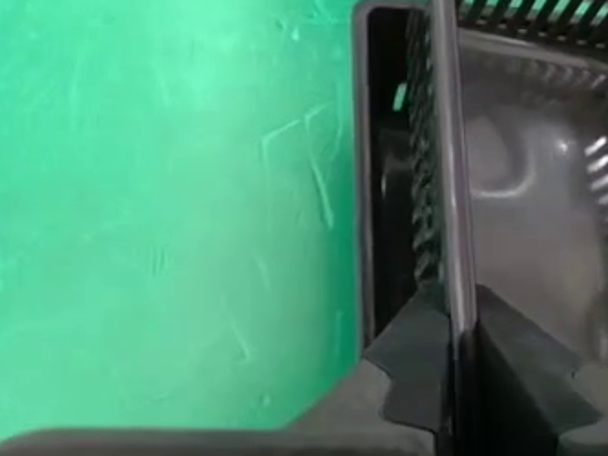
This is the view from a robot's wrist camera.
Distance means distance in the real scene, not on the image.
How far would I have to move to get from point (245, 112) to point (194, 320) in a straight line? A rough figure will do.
About 78 millimeters
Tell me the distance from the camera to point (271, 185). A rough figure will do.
About 216 millimeters
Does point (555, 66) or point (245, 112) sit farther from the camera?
Point (245, 112)
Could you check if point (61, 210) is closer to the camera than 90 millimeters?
No
